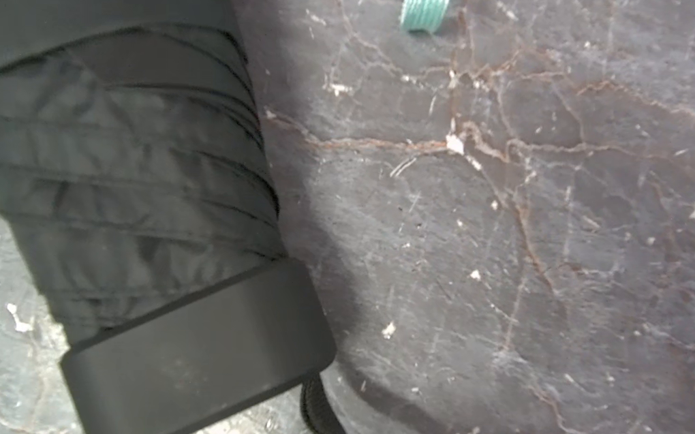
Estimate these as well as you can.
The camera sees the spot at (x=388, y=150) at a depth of 120 mm.
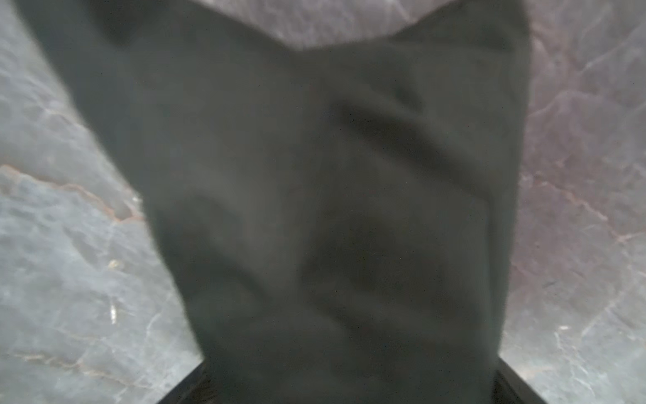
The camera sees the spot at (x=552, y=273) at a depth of 86 mm.
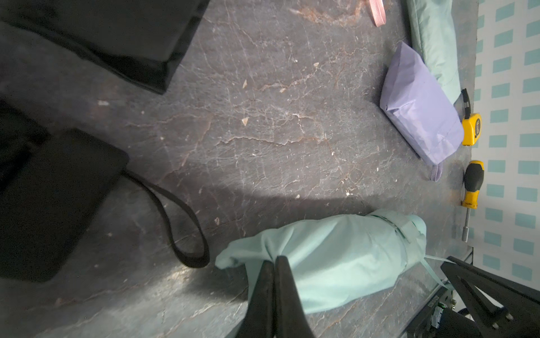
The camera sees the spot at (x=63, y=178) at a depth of 68 mm.
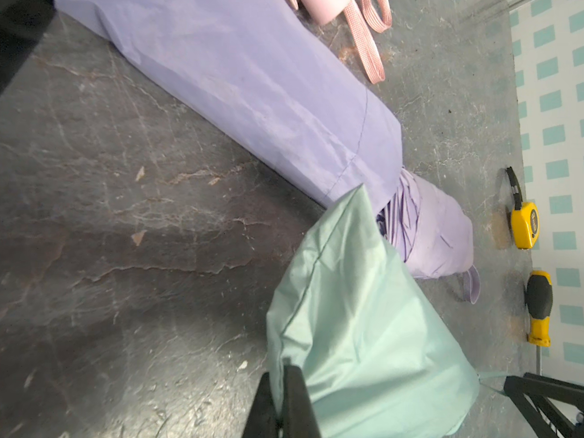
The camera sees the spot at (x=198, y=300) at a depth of 132 mm.
